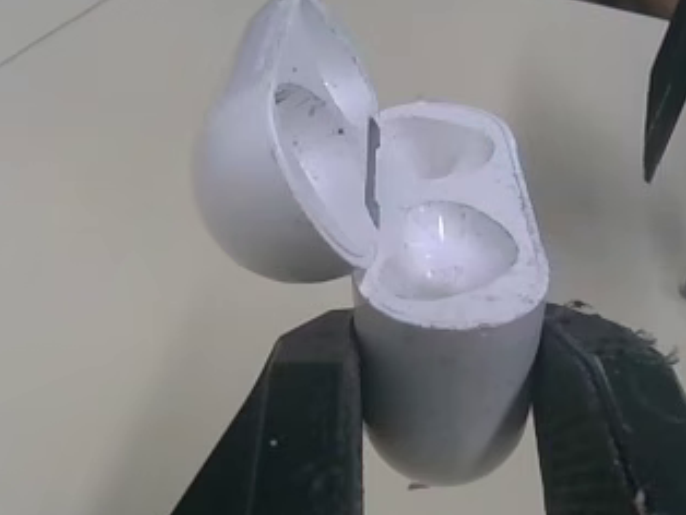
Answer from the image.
Operator: Compared with pixel [647, 378], is pixel [84, 33] closer to the camera?
Robot: No
Operator: Can you measure pixel [223, 208] to the glossy white earbud case at [433, 378]?
Robot: Approx. 3 centimeters
Operator: Please tell me the depth of pixel [453, 315] as seen from the camera.
Robot: Approx. 8 centimeters
Operator: From this vantage point, how far off is the glossy white earbud case at [433, 378]?
Robot: Approx. 8 centimeters
Operator: What's the depth to pixel [558, 457]?
Robot: Approx. 8 centimeters
Operator: Distance of pixel [228, 214] from the lens?
Robot: Approx. 9 centimeters
Operator: What distance separates pixel [536, 293] from the camera?
Robot: Approx. 8 centimeters
Operator: For this image, determine the depth of pixel [223, 208].
Robot: Approx. 9 centimeters
